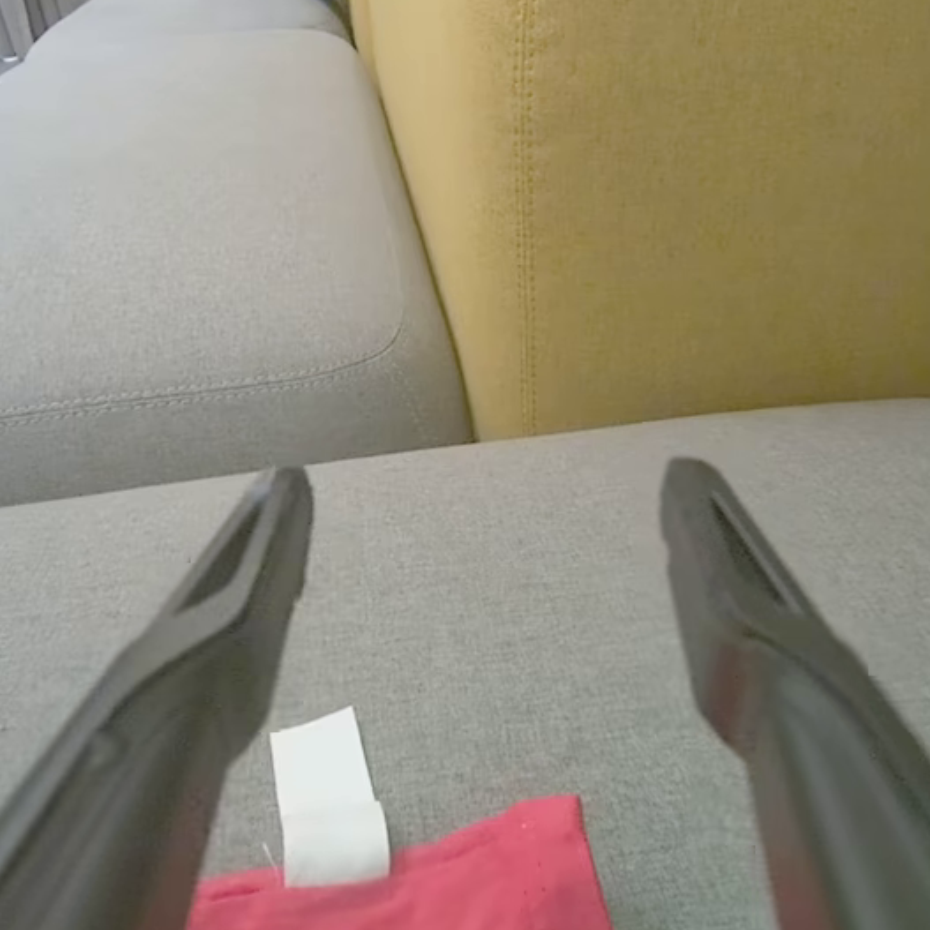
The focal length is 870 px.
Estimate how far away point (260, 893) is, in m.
0.209
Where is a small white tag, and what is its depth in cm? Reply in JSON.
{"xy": [327, 807], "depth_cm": 23.3}
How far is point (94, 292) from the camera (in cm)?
57.3
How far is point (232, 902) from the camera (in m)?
0.207
